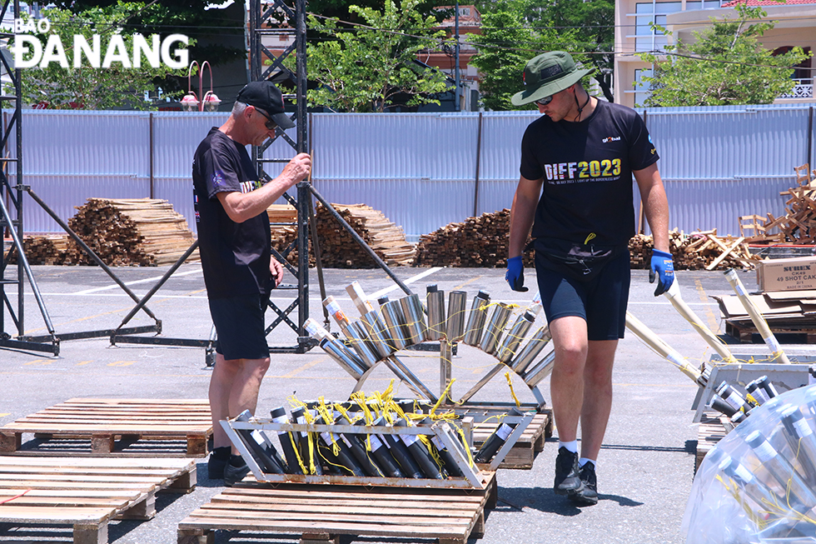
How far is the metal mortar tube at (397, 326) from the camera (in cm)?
502.7
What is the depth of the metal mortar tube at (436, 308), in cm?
501.2
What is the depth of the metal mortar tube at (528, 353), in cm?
501.6
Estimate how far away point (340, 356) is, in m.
5.15
